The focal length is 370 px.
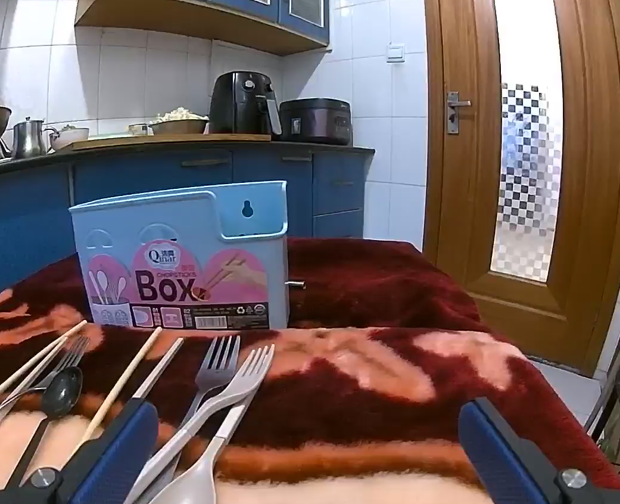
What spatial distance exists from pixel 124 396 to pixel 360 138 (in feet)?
5.188

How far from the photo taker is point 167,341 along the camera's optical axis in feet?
0.839

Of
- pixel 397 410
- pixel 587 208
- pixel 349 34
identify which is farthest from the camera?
pixel 349 34

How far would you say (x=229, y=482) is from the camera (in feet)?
0.429

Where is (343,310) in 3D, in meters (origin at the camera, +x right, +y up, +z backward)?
(0.032, -0.055, -0.339)

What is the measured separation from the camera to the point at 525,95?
114.3 cm

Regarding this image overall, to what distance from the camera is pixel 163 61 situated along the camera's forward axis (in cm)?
125.1

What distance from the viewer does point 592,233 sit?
106.9 cm

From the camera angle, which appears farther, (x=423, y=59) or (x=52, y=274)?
(x=423, y=59)

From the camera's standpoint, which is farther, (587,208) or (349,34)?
(349,34)

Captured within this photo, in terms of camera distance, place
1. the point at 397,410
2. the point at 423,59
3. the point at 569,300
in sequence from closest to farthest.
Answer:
the point at 397,410, the point at 569,300, the point at 423,59

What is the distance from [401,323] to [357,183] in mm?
1297

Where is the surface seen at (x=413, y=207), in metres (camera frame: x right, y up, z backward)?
(0.442, 0.197, -1.529)

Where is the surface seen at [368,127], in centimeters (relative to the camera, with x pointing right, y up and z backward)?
(26.1, 56.7, -157.2)

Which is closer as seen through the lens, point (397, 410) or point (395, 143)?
point (397, 410)

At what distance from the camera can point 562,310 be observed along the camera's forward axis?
118.2cm

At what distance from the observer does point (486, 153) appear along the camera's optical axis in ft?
4.228

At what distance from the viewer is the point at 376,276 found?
39.5 cm

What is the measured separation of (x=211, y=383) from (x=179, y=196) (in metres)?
0.137

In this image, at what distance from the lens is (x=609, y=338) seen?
1.051 m

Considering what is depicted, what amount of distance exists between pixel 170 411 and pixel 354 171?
1452 mm

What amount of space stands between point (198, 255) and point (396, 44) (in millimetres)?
1534

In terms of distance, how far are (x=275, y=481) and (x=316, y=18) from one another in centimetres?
179.7
